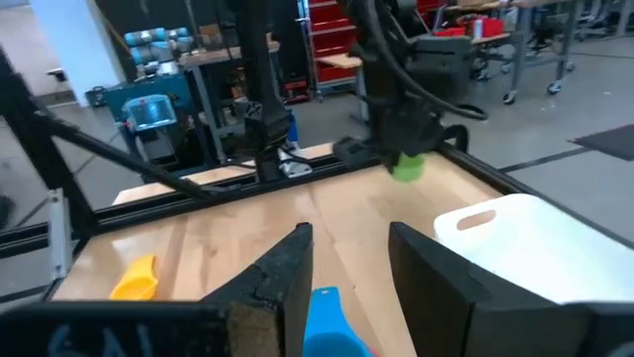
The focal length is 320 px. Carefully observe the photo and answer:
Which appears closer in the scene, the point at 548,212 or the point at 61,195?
the point at 548,212

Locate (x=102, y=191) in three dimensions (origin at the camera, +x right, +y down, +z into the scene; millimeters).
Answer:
(-1823, 100, 2679)

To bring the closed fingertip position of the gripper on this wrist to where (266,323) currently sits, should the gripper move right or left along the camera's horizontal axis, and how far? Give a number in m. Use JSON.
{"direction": "left", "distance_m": 0.019}

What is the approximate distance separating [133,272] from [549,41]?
494.9 cm

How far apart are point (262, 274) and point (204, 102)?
2768 mm

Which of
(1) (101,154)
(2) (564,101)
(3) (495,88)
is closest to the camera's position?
(1) (101,154)

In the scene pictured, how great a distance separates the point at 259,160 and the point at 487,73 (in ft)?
14.626

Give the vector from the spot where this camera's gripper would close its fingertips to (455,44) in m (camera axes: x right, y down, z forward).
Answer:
(0.137, -0.165, 0.236)

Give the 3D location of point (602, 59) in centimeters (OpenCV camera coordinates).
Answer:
(377.1, -160.6, 422.3)

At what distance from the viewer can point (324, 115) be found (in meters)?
3.793

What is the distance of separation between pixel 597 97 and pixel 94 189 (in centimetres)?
474.7

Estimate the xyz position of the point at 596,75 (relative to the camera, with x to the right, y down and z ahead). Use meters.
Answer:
(3.228, -1.208, 3.689)

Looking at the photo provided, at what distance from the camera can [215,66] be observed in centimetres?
274.2

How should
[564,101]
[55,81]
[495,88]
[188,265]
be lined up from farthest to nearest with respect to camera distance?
[55,81]
[495,88]
[564,101]
[188,265]

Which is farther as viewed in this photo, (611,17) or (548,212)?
(611,17)

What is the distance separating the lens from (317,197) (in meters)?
0.606

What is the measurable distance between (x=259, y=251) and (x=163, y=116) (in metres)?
2.206

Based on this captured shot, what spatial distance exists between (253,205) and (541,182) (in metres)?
2.064

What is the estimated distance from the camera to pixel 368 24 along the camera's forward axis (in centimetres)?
35.6

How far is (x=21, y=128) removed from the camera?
1.618ft

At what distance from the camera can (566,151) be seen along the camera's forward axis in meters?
2.299

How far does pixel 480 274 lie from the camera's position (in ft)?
0.225

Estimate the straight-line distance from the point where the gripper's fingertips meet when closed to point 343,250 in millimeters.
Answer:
368

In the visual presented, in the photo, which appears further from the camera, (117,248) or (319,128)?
(319,128)

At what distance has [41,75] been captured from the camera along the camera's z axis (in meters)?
4.555

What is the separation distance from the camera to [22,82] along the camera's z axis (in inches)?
18.81

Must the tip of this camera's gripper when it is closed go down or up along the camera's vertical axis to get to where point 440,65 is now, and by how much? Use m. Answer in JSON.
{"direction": "up", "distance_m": 0.143}
